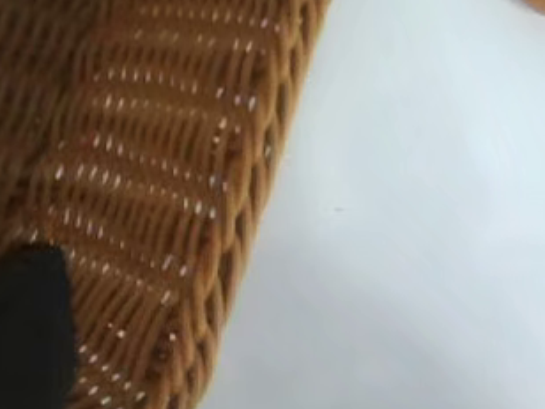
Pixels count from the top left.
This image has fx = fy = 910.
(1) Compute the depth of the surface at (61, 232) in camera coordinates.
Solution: 29.1 cm
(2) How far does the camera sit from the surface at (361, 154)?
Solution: 40.2 cm
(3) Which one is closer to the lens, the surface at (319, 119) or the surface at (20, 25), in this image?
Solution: The surface at (20, 25)
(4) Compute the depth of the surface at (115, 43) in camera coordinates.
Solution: 29.6 cm
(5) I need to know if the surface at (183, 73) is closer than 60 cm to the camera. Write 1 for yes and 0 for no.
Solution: 1
